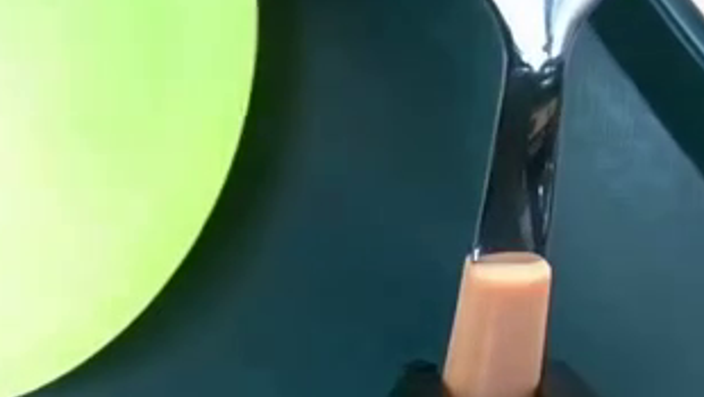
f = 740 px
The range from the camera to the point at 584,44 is 23 centimeters.
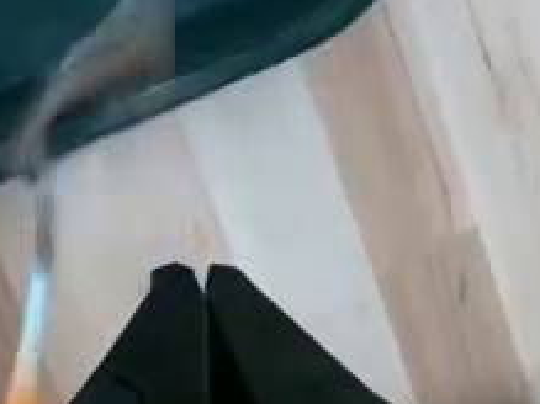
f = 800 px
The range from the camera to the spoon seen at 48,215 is 23 centimeters.
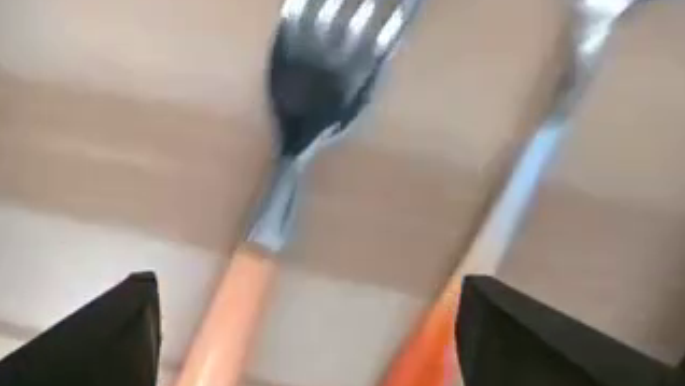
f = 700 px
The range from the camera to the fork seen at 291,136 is 16 centimeters.
